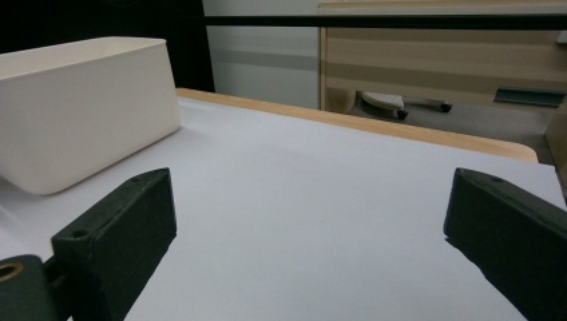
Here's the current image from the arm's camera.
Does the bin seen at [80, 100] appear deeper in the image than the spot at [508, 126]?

No

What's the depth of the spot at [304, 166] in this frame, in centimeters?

The spot at [304, 166] sits about 39.2cm away.

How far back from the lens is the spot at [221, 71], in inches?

It's about 72.3in away.

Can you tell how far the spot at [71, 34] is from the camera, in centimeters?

About 106.3cm from the camera.

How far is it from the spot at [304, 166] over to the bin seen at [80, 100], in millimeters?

Estimated: 290mm.

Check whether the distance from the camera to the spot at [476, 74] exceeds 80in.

No

